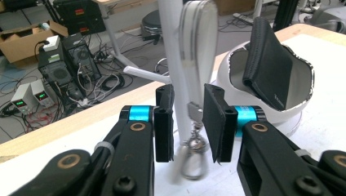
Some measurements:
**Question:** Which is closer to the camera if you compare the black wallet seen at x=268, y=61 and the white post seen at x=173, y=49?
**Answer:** the white post

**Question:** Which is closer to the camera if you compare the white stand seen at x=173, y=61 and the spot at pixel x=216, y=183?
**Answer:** the white stand seen at x=173, y=61

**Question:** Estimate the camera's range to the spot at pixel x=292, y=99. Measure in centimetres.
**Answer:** around 25.2 cm

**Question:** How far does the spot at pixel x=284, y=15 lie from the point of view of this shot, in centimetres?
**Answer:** around 115.4 cm

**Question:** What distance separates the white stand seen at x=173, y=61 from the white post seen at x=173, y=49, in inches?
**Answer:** around 0.5 in

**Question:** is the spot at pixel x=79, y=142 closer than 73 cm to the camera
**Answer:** yes

